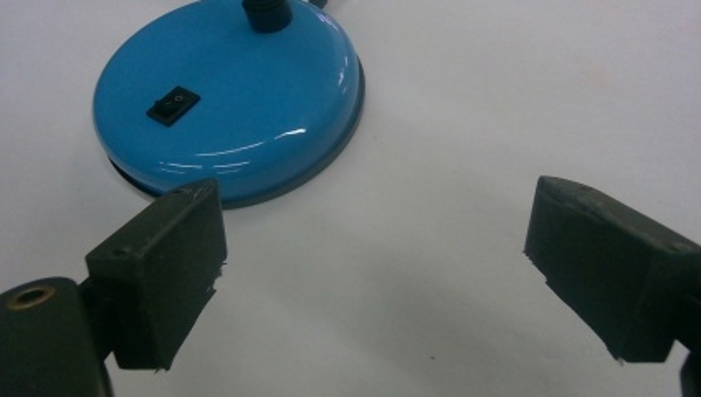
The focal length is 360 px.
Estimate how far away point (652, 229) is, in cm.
6.9
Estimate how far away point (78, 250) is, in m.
0.16
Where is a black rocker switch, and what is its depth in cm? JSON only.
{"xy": [172, 103], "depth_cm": 17.0}
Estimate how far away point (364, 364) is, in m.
0.13
